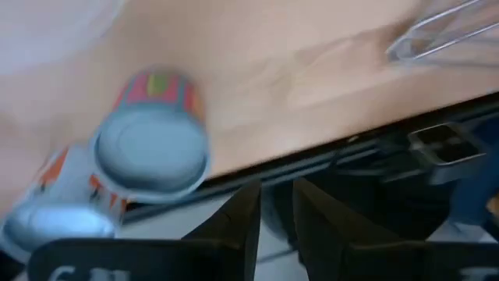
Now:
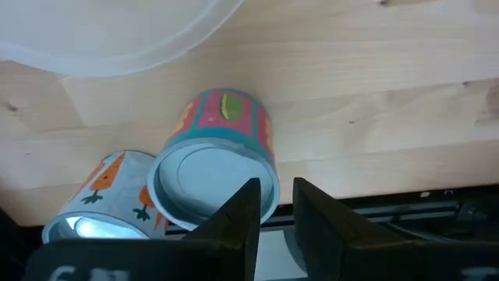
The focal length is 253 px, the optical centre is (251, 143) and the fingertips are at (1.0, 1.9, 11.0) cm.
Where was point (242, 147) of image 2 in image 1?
[170, 112]
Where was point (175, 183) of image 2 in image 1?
[116, 157]
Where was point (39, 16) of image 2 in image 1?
out of view
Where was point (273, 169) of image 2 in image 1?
[203, 132]
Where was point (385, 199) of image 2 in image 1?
[320, 149]
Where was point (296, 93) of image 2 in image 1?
[217, 64]
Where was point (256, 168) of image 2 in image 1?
[188, 131]
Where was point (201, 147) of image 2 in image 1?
[134, 119]
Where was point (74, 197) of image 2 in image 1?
[24, 192]
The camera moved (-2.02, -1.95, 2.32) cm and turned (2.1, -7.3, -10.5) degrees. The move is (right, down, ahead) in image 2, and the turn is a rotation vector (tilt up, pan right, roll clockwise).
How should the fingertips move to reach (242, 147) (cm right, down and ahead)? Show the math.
Match in image 1: (170, 112)
Lens distortion: small
Without the rotation = (170, 112) rotated by (-2.1, 7.3, 10.5) degrees = (210, 111)
Parallax in y = 111 − 147 = -36 px
Pixels from centre = 111 − 143 = -32 px
Depth = (focal length × move down − pixels from centre × move ahead) / parallax = (253 × (-1.95) − (-32) × 2.32) / (-36) = (-493.35 − (-74.24)) / (-36) = -419.11 / (-36) = 11.6 cm
Right of the camera = (x − centre x) × depth / focal length = (242 − 251) × 11.6 / 253 = -0.4 cm
Down from the camera = (y − centre y) × depth / focal length = (147 − 143) × 11.6 / 253 = 0.2 cm
From the fingertips = (right, down, depth) − fingertips = (-0.4, 0.2, 11.6) − (1.0, 1.9, 11.0) = (-1.4, -1.7, 0.6) cm
Would closing now pinch that exact spot? maybe
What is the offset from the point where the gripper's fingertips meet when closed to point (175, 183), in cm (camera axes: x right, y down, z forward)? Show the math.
Match in image 1: (116, 157)
Lens distortion: small
Without the rotation = (116, 157) rotated by (-2.1, 7.3, 10.5) degrees = (154, 145)
Parallax in y = 145 − 183 = -38 px
Pixels from centre = 145 − 143 = 2 px
Depth = (focal length × move down − pixels from centre × move ahead) / parallax = (253 × (-1.95) − 2 × 2.32) / (-38) = (-493.35 − 4.64) / (-38) = -497.99 / (-38) = 13.1 cm
Right of the camera = (x − centre x) × depth / focal length = (175 − 251) × 13.1 / 253 = -3.9 cm
Down from the camera = (y − centre y) × depth / focal length = (183 − 143) × 13.1 / 253 = 2.1 cm
From the fingertips = (right, down, depth) − fingertips = (-3.9, 2.1, 13.1) − (1.0, 1.9, 11.0) = (-4.9, 0.2, 2.1) cm
Would closing now pinch that exact spot? no
